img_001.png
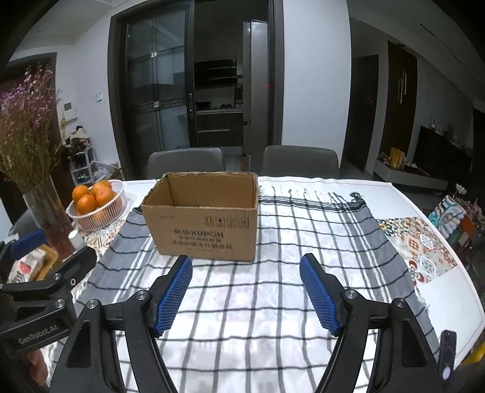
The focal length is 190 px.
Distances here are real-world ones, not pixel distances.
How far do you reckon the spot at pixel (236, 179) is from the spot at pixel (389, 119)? 9.3 ft.
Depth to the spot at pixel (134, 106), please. 4.4 ft.
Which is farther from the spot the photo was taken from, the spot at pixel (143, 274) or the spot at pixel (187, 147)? The spot at pixel (187, 147).
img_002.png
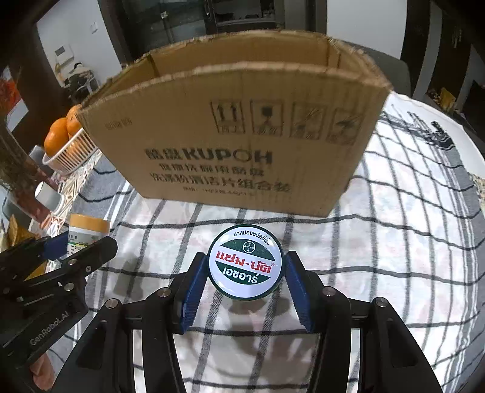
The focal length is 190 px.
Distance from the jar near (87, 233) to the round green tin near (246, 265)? 0.4 ft.
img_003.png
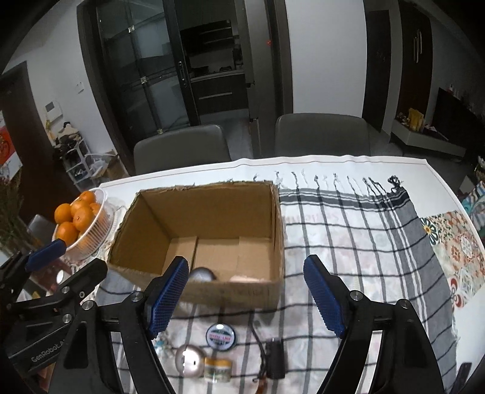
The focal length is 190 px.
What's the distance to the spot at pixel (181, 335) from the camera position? 0.8 ft.
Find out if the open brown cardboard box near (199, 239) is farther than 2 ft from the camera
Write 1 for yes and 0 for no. 0
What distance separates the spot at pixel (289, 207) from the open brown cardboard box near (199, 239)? 0.7 ft.
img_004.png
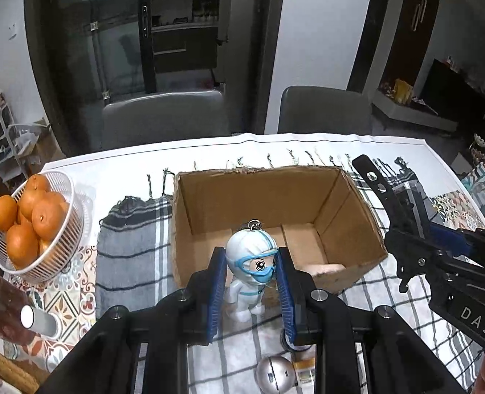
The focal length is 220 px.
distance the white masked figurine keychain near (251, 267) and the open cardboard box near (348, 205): 0.8 ft.
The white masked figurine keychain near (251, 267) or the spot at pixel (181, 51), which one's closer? The white masked figurine keychain near (251, 267).
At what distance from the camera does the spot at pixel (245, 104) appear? 5.3 ft.
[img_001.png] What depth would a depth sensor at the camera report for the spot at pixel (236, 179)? 1.4 ft.
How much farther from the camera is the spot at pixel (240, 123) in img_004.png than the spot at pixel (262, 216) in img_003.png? 4.7 ft.
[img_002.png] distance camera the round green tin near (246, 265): 0.4 ft.
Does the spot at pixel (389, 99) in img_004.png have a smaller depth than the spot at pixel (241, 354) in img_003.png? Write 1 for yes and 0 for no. 0
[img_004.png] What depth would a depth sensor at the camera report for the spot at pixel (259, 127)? 5.0 ft.
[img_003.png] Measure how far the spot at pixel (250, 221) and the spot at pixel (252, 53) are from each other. 4.6 ft.
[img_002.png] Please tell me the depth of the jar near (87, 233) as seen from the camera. 0.3 ft.
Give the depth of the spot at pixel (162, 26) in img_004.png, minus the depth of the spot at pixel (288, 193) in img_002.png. 6.8 ft.
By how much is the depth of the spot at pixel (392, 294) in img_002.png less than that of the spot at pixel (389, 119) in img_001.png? 5.7 ft.
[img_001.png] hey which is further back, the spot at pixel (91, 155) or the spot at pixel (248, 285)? The spot at pixel (91, 155).
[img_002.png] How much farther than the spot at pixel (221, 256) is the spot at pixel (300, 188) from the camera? 0.1 ft.
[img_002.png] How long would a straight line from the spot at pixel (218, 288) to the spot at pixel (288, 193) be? 0.3 ft.
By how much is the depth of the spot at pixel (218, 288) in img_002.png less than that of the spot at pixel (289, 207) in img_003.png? 1.0 ft.
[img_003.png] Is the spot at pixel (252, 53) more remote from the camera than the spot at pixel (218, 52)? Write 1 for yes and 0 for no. 0
